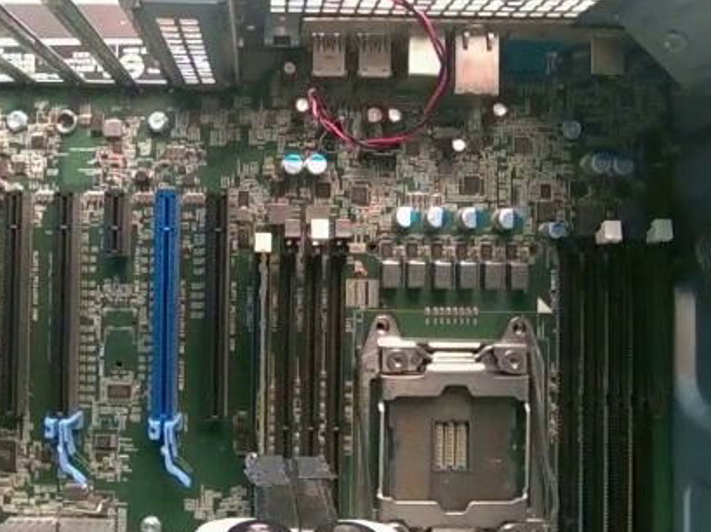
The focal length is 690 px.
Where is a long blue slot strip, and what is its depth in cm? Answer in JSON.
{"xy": [166, 206], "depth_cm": 27.5}
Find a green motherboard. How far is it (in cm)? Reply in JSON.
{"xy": [310, 249], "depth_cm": 27.3}
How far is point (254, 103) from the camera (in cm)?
28.4
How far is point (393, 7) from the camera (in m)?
0.241
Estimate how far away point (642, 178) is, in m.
0.283
